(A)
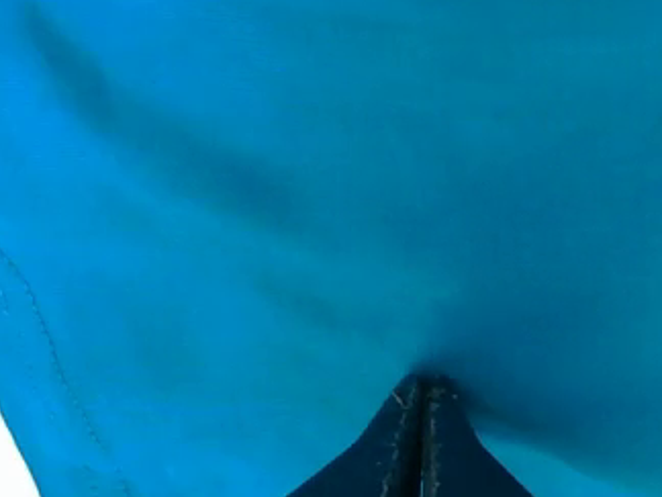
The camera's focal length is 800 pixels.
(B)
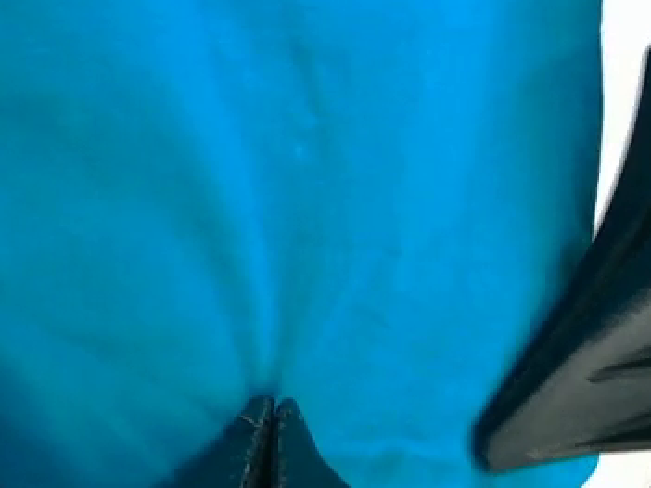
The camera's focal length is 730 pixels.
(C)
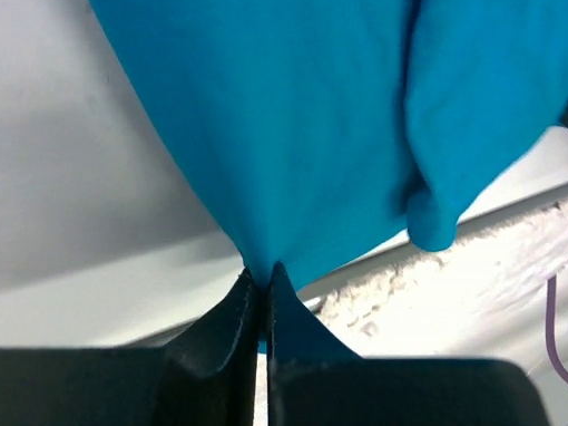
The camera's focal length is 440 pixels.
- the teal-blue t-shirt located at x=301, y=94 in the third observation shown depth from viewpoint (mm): 126
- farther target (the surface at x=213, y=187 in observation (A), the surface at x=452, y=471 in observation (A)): surface at x=213, y=187 in observation (A)
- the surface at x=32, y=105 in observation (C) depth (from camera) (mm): 101
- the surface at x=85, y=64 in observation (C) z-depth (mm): 100
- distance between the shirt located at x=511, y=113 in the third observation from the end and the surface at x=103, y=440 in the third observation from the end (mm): 120
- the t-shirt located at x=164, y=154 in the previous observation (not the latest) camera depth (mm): 127
